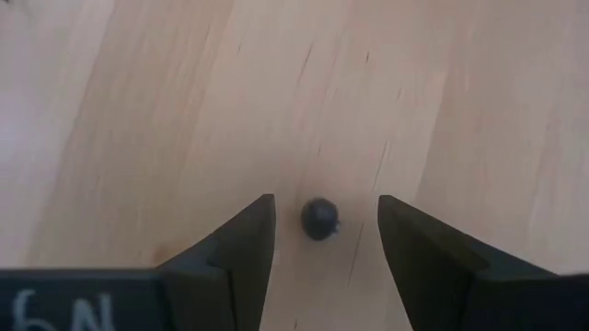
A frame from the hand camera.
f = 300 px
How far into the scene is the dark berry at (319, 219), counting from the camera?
11 centimeters
